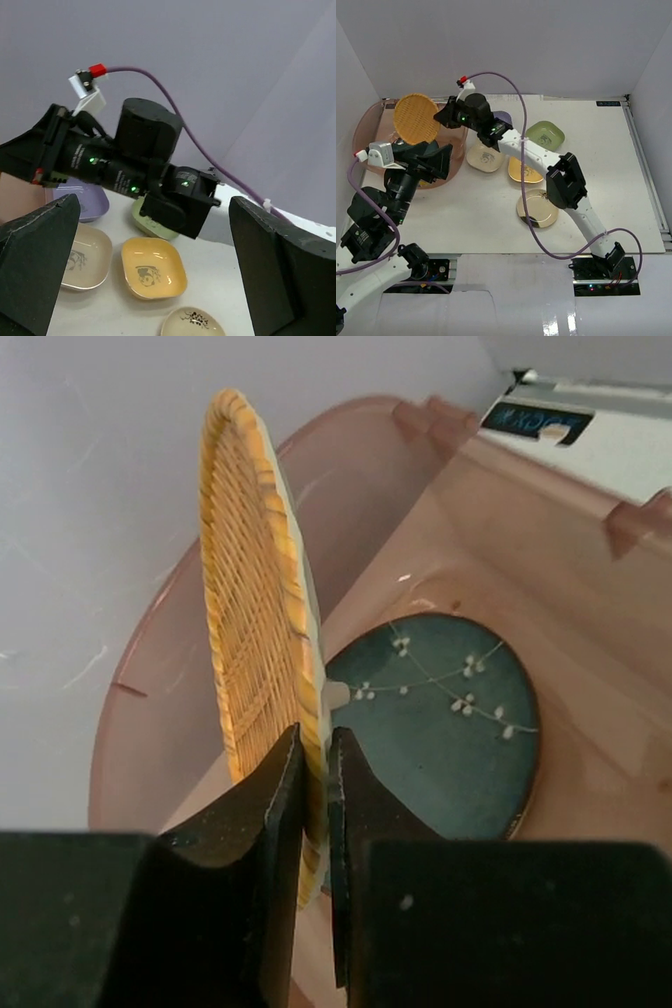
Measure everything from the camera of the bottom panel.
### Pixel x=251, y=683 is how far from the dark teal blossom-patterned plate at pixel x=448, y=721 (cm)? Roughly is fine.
21 cm.

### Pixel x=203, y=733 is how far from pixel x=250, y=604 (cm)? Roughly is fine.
34 cm.

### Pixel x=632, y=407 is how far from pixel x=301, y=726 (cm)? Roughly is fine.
45 cm.

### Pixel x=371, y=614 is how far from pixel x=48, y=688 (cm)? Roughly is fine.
29 cm.

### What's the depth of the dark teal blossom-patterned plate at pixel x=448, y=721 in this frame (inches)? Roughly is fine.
15 in.

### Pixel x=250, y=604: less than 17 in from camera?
Yes.

